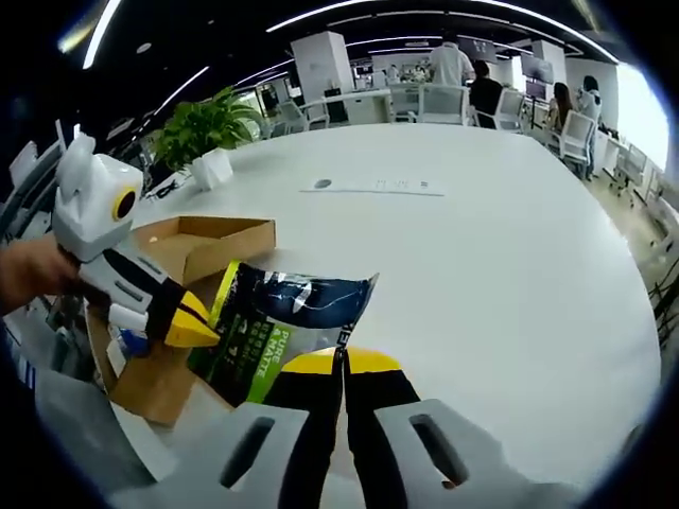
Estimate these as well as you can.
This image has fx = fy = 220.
Q1. Estimate depth: the spot at (470, 102). (Unit: cm)
A1. 172.4

Q2. Find the distance between the spot at (197, 132) and the camera. (Unit: cm)
A2. 51.1

Q3. Estimate the camera's range to the spot at (290, 73). (Unit: cm)
A3. 461.3

Q4. Is the spot at (470, 210) more than 20 cm from where the picture was taken? True or false?
A4. true

Q5. please estimate depth for the spot at (335, 220)
(Unit: cm)
A5. 35.9

